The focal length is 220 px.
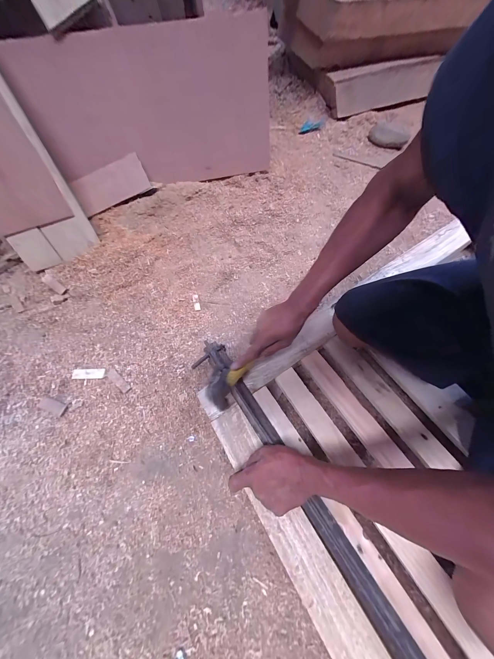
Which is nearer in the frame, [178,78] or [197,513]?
[197,513]

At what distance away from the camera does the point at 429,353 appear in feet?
1.357

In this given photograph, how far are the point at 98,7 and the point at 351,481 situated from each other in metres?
1.042

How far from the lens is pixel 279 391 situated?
1.861 ft

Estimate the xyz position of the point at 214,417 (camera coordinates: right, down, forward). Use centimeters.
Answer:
(-7.3, 19.8, 49.2)

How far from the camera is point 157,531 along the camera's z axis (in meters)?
0.491

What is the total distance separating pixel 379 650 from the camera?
1.083 feet

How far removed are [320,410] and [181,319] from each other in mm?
438

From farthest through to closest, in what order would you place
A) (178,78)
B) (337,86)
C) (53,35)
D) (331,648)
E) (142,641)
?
(337,86), (178,78), (53,35), (142,641), (331,648)

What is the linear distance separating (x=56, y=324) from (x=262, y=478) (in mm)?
695

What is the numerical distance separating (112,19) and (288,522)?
3.774ft

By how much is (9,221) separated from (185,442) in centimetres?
76.2

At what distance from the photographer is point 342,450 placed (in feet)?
1.472

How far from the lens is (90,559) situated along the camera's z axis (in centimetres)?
46.9

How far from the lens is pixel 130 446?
0.544 metres

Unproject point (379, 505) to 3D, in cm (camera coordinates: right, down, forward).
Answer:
(16.3, 21.6, 26.9)

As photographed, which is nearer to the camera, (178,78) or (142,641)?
(142,641)

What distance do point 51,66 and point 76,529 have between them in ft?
3.546

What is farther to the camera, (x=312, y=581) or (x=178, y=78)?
(x=178, y=78)

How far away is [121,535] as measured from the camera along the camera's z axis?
485 millimetres

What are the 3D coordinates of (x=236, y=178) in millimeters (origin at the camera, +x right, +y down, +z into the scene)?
(-36, -499, 722)

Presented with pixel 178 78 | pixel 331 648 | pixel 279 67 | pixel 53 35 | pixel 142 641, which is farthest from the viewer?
pixel 279 67

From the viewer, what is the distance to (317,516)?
0.403m
